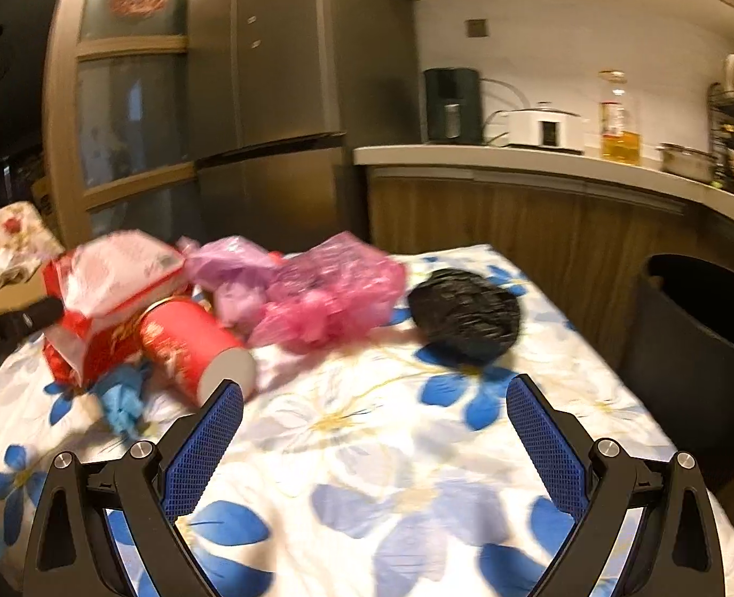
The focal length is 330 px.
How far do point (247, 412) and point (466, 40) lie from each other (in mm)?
1470

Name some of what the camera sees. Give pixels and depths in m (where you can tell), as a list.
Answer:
- black bag [464, 315]: 0.217 m
- black trash bin [721, 336]
- blue glove [122, 401]: 0.161 m
- kitchen counter [538, 160]: 0.646 m
- red cup [192, 347]: 0.188 m
- pink bag [331, 294]: 0.236 m

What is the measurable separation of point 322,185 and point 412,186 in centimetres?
24.8

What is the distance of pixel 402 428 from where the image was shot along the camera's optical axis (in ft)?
0.611

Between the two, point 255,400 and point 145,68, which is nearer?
point 255,400

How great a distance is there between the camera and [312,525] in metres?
0.135

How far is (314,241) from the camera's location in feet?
3.115

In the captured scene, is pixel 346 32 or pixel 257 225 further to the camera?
pixel 257 225

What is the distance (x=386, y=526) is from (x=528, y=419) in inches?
3.76

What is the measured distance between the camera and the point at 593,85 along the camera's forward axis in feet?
2.681

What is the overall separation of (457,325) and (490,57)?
1320 mm

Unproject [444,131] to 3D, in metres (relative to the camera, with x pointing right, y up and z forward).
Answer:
(0.260, 0.562, 0.971)

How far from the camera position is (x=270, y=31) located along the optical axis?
2.250ft

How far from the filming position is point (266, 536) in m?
0.128

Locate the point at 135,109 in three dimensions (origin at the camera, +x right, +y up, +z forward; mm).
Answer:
(-917, 733, 872)

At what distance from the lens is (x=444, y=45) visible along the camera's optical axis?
103.9 centimetres

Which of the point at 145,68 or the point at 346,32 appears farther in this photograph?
the point at 145,68

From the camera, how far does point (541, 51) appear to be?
2.821 feet
